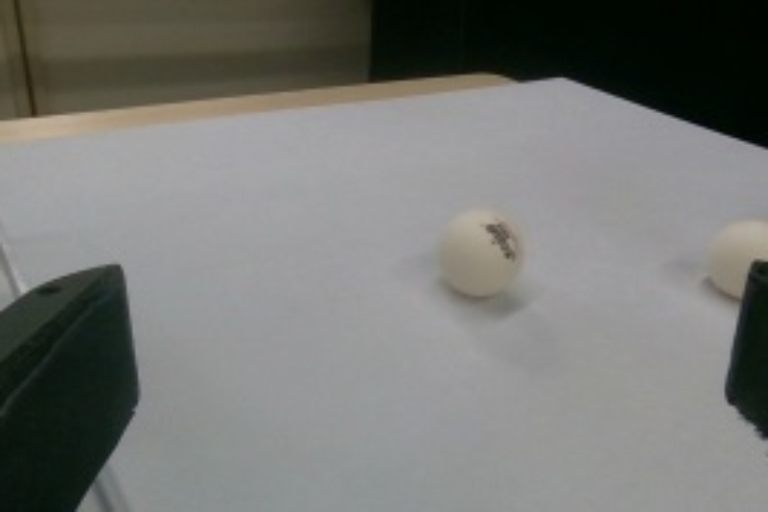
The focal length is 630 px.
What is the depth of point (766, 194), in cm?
44.9
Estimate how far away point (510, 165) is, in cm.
44.3
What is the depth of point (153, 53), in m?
1.492
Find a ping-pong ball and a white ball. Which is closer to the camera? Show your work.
Ping-pong ball: at (481, 240), depth ~ 27.0 cm
White ball: at (752, 240), depth ~ 29.9 cm
Comparison: 27.0 < 29.9
Answer: ping-pong ball
